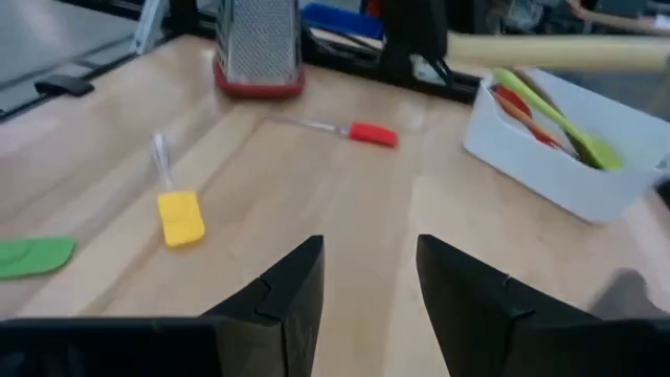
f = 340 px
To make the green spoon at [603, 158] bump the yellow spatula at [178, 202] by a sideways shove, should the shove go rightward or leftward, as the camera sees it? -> leftward
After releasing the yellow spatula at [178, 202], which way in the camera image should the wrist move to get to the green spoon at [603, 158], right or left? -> right
